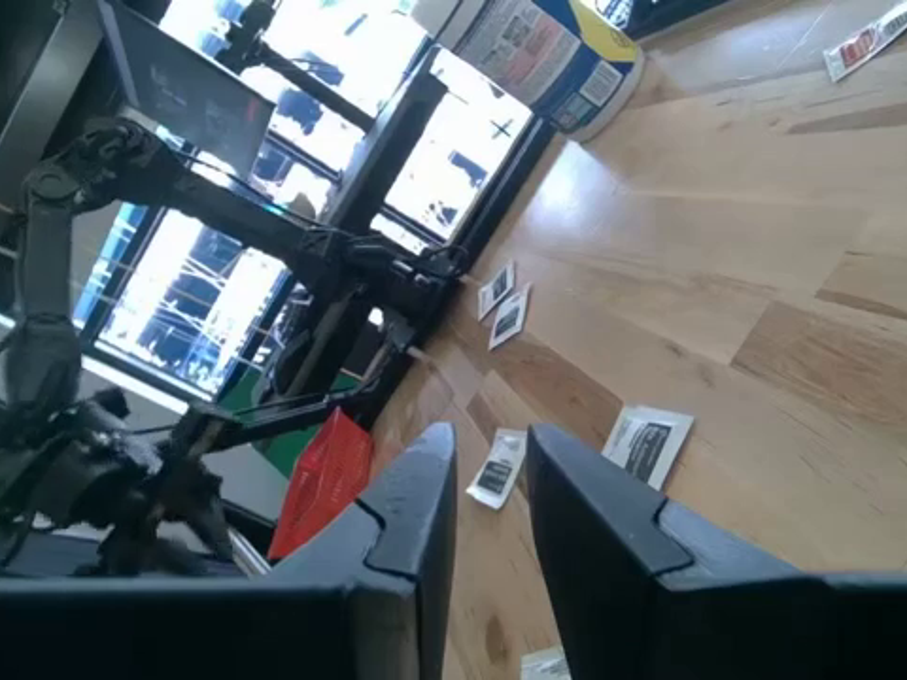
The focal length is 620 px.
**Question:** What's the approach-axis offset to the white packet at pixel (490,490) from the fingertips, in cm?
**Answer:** 27.1

